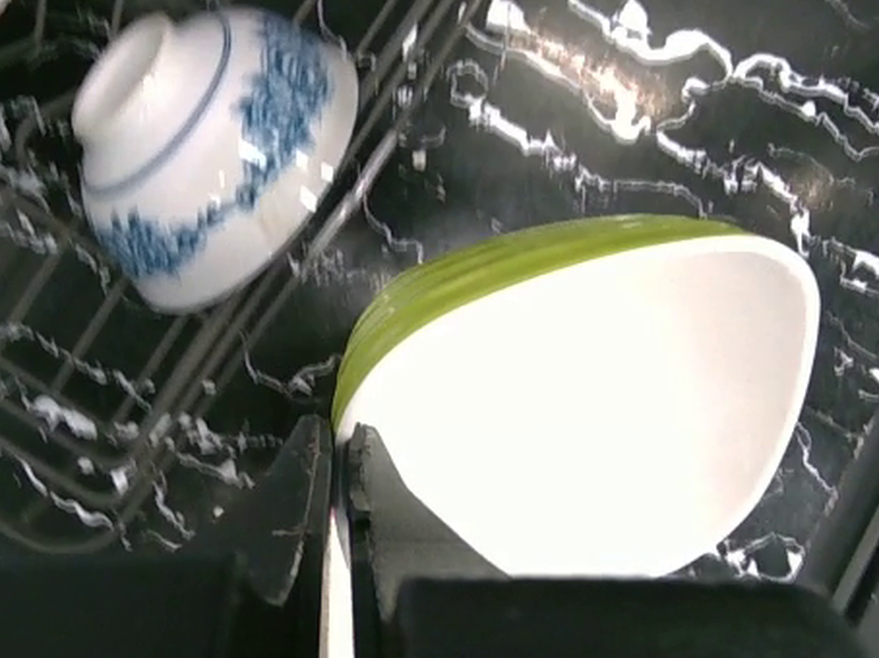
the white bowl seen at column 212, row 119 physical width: 9 cm.
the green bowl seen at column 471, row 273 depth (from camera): 14 cm.
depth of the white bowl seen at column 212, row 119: 23 cm.
